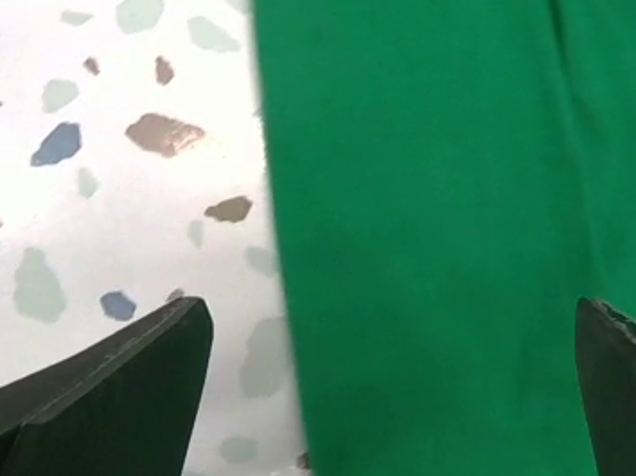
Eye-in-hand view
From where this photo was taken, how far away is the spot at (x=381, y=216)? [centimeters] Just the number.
22.5
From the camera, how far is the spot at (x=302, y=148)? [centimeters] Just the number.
22.2
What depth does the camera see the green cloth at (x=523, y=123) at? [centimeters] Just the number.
23.2
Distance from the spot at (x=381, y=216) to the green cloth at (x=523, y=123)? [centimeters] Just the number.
6.0
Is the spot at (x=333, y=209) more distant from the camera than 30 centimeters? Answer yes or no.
no
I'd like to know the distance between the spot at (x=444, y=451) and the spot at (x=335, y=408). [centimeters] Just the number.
3.8
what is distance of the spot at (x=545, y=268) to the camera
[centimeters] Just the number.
23.1
